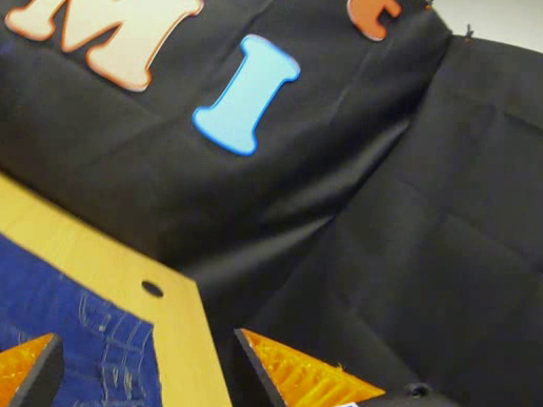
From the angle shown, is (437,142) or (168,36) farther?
(437,142)

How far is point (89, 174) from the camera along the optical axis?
629 millimetres

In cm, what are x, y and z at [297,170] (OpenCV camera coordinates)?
(6.8, -9.1, 85.2)

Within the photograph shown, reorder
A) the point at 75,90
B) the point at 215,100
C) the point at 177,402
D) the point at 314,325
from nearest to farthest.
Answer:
1. the point at 177,402
2. the point at 75,90
3. the point at 215,100
4. the point at 314,325

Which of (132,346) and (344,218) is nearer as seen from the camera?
(132,346)

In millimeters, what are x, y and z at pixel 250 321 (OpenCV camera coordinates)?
(-42, 419, 1009)

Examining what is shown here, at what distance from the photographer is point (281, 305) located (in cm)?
97.8

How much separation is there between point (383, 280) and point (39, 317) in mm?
783

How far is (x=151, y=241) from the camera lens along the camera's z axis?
2.557 feet

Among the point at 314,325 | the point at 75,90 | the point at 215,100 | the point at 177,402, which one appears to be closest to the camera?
the point at 177,402

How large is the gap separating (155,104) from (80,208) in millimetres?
315

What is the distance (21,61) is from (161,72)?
0.29 metres

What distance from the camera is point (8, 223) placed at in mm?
467

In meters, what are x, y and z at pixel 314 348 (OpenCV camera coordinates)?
(0.149, 0.445, 0.855)

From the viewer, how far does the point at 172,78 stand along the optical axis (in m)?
0.62

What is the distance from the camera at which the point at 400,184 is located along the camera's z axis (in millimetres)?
924

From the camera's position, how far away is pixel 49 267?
18.18 inches

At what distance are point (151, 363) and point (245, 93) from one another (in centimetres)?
62.4

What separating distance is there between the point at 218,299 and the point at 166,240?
0.28 metres

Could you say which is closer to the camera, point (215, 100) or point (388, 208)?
point (215, 100)

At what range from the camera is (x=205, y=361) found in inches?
22.32

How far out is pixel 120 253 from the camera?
71.3cm

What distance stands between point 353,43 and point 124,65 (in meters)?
0.59
